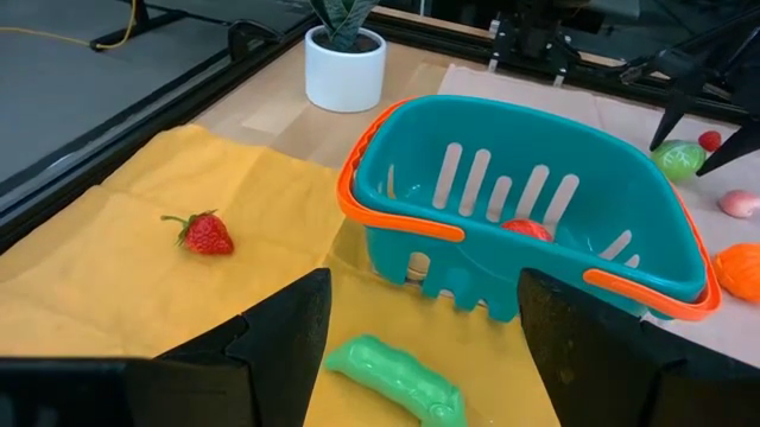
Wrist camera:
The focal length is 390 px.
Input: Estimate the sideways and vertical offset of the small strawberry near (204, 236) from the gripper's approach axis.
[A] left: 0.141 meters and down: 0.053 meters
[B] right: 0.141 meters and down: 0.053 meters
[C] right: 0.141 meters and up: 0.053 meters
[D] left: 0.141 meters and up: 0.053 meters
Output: A
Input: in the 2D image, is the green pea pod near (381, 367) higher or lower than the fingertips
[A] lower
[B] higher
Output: A
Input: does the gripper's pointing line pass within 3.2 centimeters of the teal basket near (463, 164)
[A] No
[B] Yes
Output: A
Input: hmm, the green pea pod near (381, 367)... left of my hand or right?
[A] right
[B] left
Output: B
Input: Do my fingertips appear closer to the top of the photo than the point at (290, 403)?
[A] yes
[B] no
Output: A
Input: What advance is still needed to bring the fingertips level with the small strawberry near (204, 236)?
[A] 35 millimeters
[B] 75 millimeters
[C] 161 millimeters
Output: C
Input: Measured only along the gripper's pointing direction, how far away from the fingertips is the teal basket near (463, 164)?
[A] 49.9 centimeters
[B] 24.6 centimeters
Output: B
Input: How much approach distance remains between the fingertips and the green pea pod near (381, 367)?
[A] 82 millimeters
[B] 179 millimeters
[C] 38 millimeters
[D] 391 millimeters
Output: A
